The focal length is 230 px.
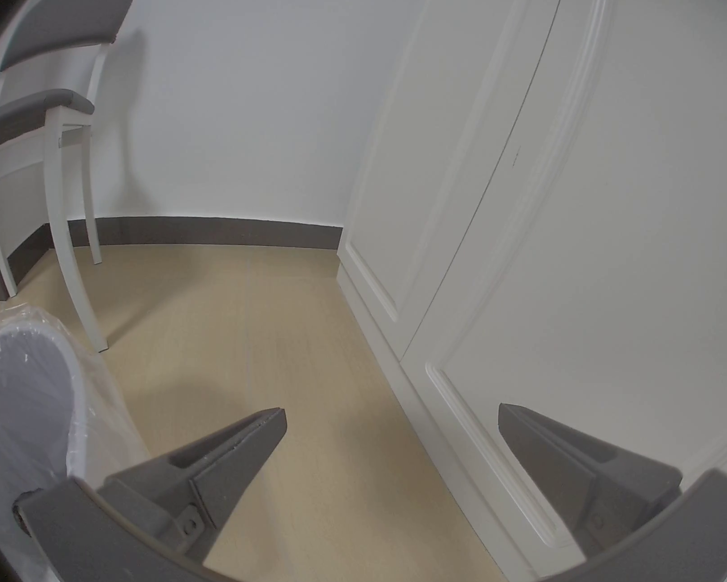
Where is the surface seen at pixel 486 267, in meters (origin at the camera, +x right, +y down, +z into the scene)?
(0.136, -0.026, 0.236)

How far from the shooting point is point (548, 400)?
6.51 inches

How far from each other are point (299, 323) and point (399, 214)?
1.081 feet

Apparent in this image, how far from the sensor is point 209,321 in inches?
18.08

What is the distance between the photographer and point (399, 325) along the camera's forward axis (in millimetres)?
392

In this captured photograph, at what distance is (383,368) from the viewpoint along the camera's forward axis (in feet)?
1.563

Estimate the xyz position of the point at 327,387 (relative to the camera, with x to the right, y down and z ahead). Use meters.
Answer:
(-0.070, 0.179, 0.416)

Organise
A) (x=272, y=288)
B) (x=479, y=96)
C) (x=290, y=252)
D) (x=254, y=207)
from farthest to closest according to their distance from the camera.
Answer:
(x=290, y=252) → (x=254, y=207) → (x=272, y=288) → (x=479, y=96)

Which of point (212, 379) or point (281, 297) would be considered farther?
point (281, 297)

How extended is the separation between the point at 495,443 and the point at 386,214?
404 millimetres

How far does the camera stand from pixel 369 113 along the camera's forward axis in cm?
63.1

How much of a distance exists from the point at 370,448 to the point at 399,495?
0.087 m

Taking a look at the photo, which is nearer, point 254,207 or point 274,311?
point 274,311

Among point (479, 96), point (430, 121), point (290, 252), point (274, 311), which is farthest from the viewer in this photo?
point (290, 252)

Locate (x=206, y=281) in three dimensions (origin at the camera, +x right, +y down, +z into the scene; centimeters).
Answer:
(-41.4, -2.5, 55.5)

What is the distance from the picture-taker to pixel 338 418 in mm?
370

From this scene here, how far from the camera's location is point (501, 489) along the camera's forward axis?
19.1cm

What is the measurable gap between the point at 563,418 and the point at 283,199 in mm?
828

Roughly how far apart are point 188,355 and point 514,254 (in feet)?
1.769

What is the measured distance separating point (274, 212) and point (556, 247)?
76.4 cm

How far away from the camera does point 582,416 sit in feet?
0.440

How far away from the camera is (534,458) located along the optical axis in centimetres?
5.6
